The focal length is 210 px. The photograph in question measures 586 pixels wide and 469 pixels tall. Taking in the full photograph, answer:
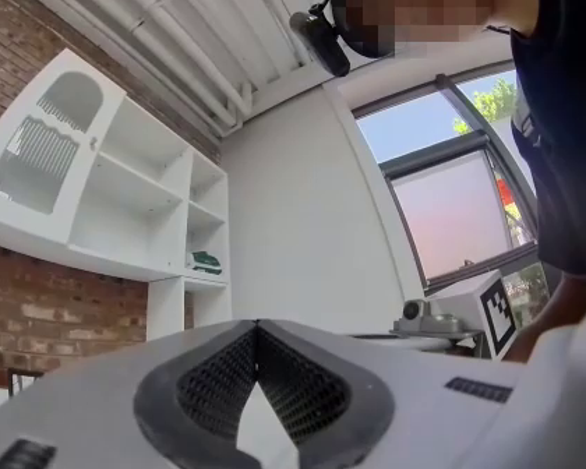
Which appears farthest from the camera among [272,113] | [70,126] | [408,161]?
[272,113]

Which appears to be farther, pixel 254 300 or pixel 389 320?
pixel 254 300

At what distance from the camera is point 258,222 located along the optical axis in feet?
4.510

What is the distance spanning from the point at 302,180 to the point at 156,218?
913mm

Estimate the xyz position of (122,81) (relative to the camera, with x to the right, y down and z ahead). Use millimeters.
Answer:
(-1087, -994, 876)

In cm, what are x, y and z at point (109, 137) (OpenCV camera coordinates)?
(-88.6, -46.5, 72.1)

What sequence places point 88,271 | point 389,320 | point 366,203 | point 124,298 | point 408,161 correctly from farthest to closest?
point 408,161 > point 366,203 > point 389,320 > point 124,298 > point 88,271

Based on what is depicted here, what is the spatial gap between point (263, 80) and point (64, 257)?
2.017m

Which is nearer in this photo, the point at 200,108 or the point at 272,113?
the point at 200,108

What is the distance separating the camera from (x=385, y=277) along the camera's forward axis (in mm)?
1031

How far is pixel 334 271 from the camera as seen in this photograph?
112.0 cm

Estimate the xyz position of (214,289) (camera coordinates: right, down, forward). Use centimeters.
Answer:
(-39.6, 29.1, 101.9)

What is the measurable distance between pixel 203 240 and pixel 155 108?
1.058m

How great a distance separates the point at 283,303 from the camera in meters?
1.148

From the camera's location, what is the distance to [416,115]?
4.961ft

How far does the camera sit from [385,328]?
954 mm

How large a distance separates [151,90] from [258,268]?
1.538 m

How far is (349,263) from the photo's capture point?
1108 mm

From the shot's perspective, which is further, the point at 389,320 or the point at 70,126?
the point at 389,320

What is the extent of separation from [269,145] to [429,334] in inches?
64.90

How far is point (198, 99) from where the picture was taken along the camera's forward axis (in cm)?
133.7

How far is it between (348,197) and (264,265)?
25.19 inches

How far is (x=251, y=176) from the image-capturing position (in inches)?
60.59
